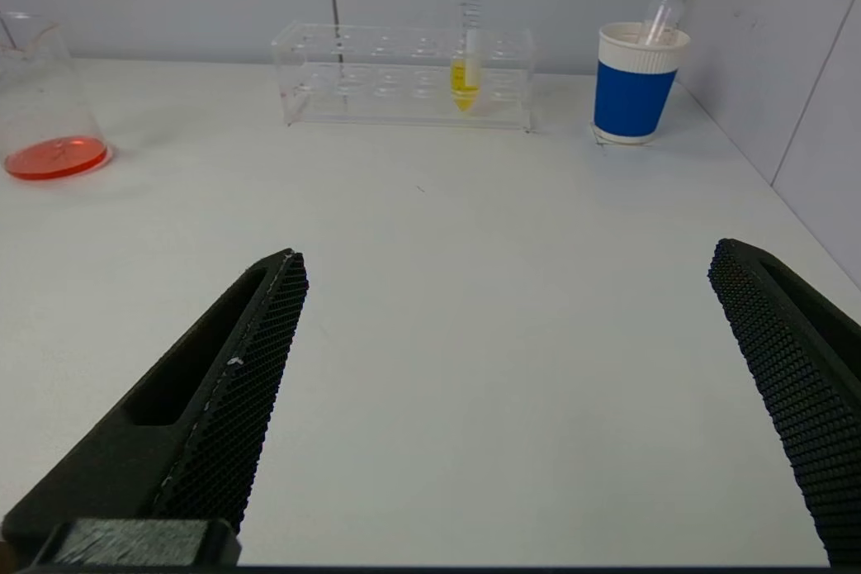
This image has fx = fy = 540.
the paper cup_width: 6.4 cm
